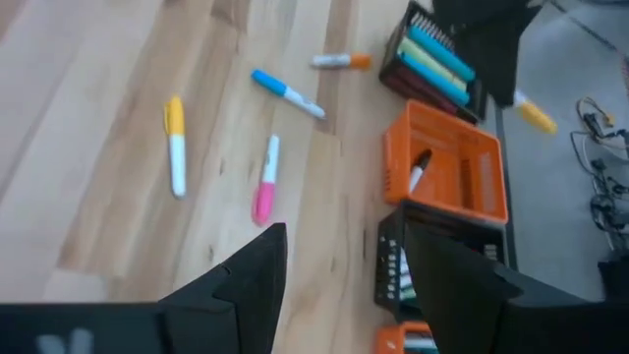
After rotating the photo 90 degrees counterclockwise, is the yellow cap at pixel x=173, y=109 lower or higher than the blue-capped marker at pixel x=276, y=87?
lower
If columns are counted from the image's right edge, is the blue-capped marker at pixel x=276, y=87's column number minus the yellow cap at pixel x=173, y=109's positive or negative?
negative
